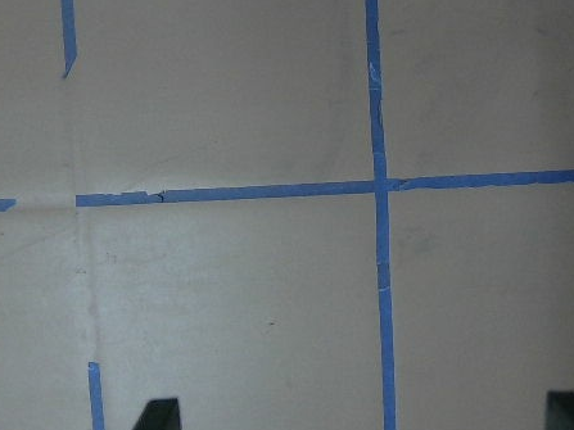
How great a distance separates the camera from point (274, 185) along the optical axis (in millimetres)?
484

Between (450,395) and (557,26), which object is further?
(450,395)

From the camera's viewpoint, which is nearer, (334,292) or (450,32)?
(450,32)

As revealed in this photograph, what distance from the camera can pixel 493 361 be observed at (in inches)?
19.22

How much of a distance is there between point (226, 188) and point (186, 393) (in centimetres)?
17.8

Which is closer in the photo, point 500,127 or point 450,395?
point 500,127

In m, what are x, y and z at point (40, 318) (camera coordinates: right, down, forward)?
(-0.208, 0.088, 0.516)

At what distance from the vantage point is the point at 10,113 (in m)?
0.494

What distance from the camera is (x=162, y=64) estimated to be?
0.478 m

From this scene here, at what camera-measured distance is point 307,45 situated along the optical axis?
466 mm

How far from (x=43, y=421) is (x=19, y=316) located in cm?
9.4

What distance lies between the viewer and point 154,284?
1.652ft

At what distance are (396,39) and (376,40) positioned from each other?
1.5cm

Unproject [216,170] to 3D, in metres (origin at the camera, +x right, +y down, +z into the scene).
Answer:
(-0.057, -0.037, 0.486)

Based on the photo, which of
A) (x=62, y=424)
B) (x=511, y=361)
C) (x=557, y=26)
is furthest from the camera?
(x=62, y=424)

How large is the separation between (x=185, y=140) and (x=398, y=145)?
17.2 cm

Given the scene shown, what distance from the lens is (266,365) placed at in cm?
50.5

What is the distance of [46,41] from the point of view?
1.586 feet

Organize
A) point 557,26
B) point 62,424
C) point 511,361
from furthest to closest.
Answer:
point 62,424 → point 511,361 → point 557,26

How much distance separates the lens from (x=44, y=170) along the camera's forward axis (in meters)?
0.498

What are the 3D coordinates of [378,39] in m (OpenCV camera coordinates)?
(0.071, -0.138, 0.461)

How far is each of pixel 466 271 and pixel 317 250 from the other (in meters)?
0.122

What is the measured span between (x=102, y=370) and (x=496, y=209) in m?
0.354
